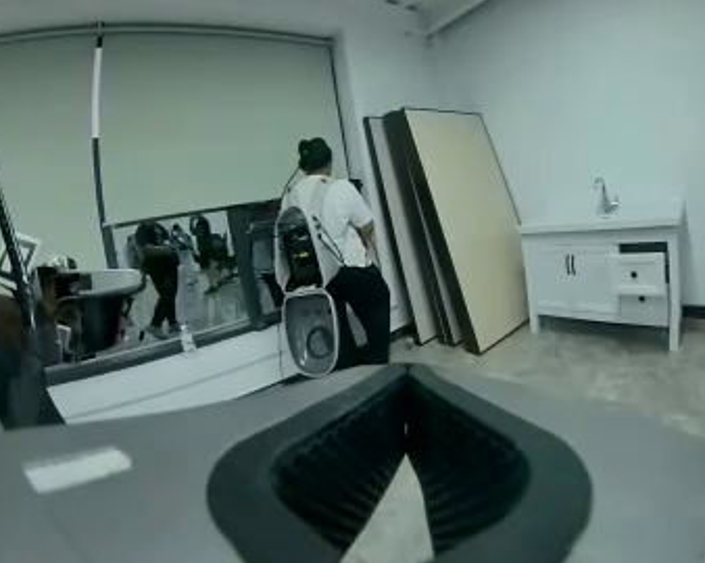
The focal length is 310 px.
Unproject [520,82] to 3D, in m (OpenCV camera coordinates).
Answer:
(1.331, -1.583, 1.969)

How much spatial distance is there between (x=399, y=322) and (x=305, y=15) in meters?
2.562

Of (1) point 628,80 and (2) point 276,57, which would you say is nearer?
(1) point 628,80

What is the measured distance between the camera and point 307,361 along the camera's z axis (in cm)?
183.8

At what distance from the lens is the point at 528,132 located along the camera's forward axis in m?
2.083

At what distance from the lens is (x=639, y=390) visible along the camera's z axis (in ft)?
3.898

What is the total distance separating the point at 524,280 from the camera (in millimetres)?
2338

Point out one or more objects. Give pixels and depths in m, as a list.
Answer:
- cabinet (589, 267): 1.617 m

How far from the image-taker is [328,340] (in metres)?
1.863

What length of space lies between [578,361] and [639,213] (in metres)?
1.049

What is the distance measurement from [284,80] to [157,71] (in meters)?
0.940

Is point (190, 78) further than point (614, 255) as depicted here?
Yes

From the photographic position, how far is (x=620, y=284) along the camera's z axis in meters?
1.311

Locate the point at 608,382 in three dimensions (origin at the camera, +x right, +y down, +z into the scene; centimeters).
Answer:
(129.7, 60.7, 134.9)

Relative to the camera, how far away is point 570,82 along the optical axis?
163.7cm

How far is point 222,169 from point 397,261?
144.2 cm

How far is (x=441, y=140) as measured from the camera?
2.131 metres
